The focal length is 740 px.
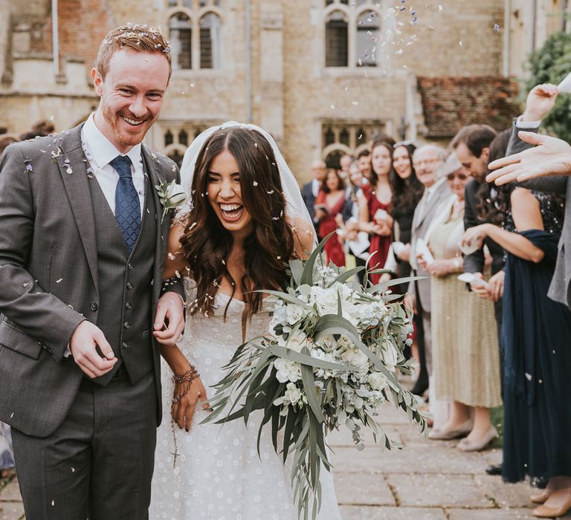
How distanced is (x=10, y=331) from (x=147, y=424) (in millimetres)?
553

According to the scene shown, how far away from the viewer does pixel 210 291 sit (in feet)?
9.54

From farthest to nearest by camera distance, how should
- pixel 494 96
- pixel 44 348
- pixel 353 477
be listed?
pixel 494 96, pixel 353 477, pixel 44 348

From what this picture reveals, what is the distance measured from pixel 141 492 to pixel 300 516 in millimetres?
713

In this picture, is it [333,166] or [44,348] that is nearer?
[44,348]

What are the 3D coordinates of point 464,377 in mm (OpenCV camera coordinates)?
(1361, 897, 5648)

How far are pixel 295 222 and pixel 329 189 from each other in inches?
311

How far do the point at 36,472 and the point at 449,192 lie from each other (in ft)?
14.9

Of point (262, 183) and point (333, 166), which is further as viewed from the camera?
point (333, 166)

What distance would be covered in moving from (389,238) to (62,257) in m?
5.47

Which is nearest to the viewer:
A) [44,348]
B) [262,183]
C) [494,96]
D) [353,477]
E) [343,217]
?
[44,348]

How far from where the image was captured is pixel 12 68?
1925 centimetres

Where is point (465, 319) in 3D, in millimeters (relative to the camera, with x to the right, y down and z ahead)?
(1376, 451, 5664)

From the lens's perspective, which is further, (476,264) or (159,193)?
(476,264)

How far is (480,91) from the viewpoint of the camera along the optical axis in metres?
18.8

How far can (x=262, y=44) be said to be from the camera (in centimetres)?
2058

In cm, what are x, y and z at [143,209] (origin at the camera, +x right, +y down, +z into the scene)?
(-48, -17, 251)

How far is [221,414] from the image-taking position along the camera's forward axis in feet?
9.55

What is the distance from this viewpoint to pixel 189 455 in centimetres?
289

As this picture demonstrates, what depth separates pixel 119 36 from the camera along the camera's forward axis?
235cm

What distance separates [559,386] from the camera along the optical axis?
13.8 ft

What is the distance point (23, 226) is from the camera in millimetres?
2293

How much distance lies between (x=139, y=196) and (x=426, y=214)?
4.13 m
